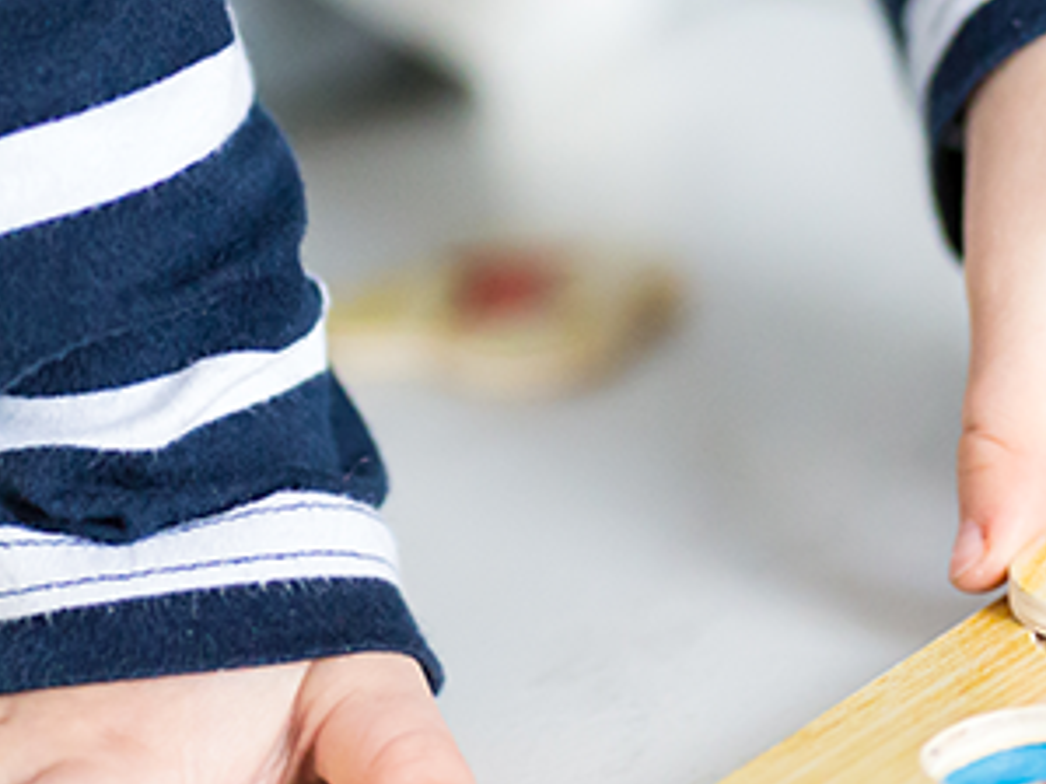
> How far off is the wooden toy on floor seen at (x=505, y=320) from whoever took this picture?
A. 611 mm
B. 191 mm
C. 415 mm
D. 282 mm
A
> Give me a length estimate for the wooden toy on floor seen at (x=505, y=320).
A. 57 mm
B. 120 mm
A
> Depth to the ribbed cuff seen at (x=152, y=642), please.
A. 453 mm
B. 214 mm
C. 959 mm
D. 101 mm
A
